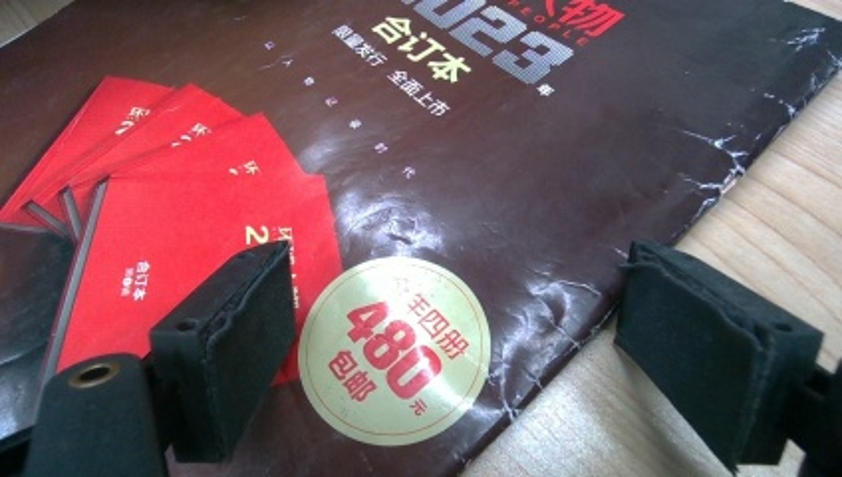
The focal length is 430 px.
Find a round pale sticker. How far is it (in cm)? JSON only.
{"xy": [396, 340], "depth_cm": 9.6}
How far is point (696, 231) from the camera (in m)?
0.11
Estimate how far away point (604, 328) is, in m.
0.10
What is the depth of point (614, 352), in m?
0.10
